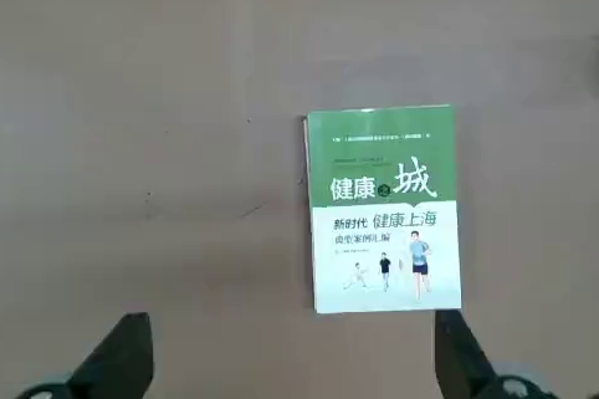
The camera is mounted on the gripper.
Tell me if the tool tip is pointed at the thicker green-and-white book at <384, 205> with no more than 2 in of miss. nope
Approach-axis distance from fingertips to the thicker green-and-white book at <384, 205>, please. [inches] 16.2 in
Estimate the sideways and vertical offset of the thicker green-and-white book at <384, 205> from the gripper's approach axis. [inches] right 3.1 in, down 2.6 in
